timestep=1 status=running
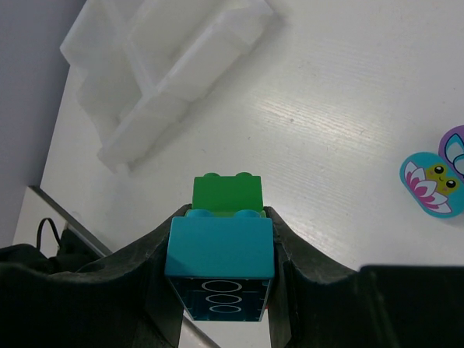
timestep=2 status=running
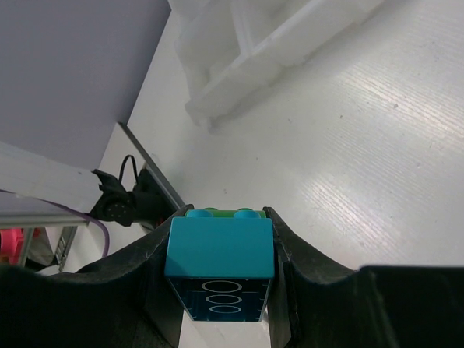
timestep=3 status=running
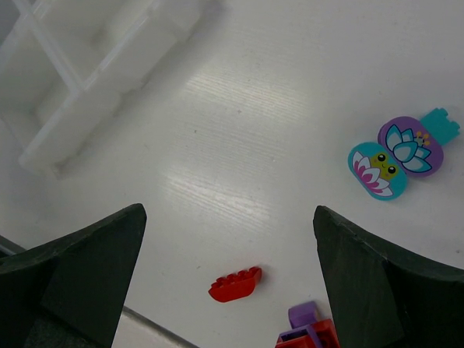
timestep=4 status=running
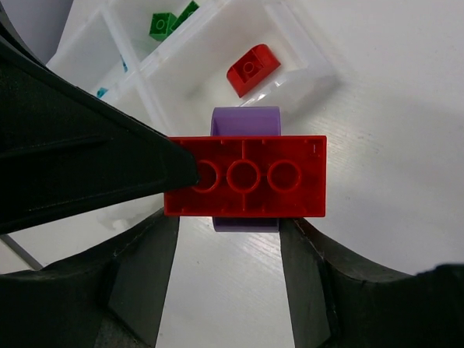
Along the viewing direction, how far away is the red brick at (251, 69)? Roughly 35.4 cm.
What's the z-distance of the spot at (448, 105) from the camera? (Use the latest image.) The camera is 29.0 cm from the spot at (448, 105).
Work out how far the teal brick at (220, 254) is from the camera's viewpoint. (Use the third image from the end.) That's 8.9 cm.
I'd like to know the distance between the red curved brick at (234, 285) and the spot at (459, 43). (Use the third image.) Just about 34.3 cm.
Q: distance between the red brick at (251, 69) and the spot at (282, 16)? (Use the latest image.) ~6.4 cm
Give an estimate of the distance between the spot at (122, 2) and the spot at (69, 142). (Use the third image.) The distance is about 20.6 cm.
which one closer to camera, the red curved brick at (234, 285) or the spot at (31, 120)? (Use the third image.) The red curved brick at (234, 285) is in front.
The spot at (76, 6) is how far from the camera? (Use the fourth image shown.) I'd estimate 53.2 cm.
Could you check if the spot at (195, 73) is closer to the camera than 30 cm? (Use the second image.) no
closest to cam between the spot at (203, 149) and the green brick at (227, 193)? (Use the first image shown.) The green brick at (227, 193) is nearer the lens.
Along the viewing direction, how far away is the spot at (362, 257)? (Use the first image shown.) It's 32.0 cm away.
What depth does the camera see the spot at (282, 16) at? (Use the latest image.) Maybe 32.7 cm.
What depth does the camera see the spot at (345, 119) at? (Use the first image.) It's 33.8 cm away.
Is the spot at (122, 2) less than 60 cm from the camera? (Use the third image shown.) yes
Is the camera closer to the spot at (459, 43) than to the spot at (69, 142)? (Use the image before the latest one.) yes
